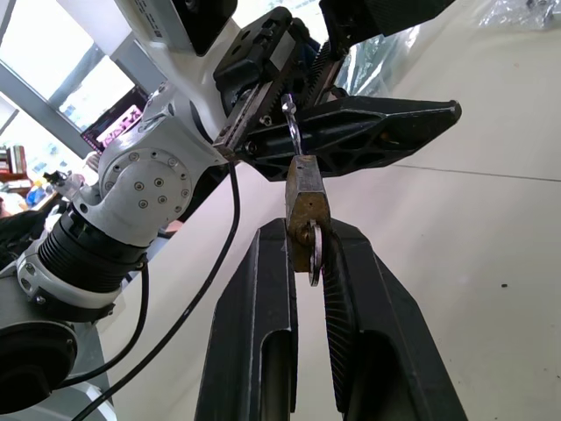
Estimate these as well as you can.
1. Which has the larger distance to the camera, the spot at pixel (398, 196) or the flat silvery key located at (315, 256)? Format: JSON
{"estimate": "spot at pixel (398, 196)"}
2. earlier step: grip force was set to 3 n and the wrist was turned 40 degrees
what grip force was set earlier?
3 n
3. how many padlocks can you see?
one
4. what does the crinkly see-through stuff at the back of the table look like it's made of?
clear plastic
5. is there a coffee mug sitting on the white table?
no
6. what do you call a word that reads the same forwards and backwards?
it's called a palindrome.
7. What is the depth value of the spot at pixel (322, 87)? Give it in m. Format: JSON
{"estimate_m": 0.155}
